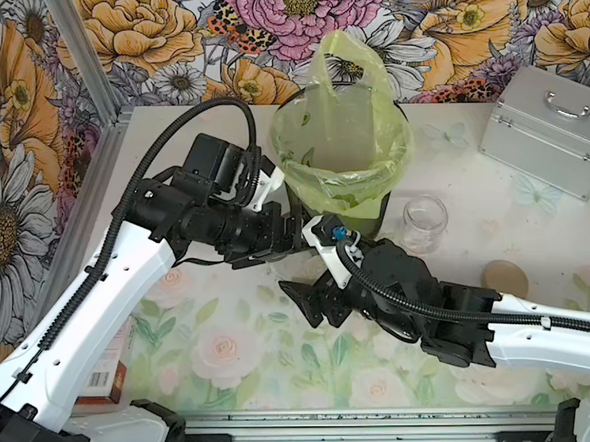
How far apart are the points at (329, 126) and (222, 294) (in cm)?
37.6
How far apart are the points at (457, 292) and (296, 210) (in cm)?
22.2
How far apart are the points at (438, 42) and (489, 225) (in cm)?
42.1
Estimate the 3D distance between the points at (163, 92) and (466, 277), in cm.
83.7
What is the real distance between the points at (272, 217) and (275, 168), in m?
0.10
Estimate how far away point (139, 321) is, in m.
0.89
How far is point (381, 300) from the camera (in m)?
0.56
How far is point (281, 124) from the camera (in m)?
0.85
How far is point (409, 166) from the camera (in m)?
0.80
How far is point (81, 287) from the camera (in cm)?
44.7
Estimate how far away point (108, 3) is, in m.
1.05
